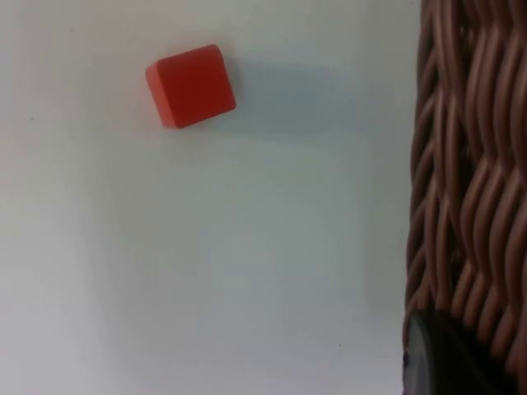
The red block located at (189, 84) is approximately 3.5 centimetres in width.
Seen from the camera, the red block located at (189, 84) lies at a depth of 21.7 centimetres.
